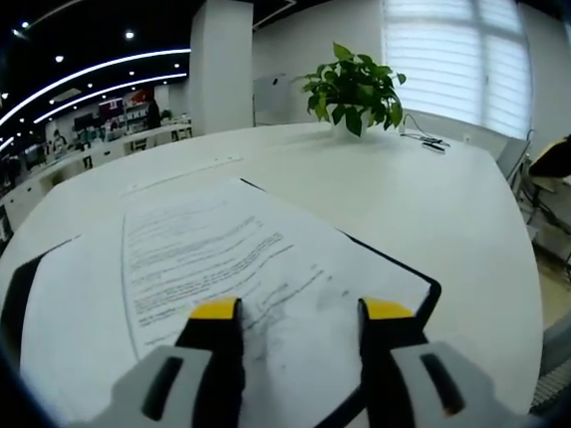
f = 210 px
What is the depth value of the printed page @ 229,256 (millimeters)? 162 millimeters
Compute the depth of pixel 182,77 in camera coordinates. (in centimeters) 521.4 centimeters
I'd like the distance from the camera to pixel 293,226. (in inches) 7.7 inches
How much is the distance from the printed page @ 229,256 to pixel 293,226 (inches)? 2.6 inches
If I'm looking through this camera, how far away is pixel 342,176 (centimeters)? 34.7 centimeters
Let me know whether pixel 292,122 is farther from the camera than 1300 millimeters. Yep
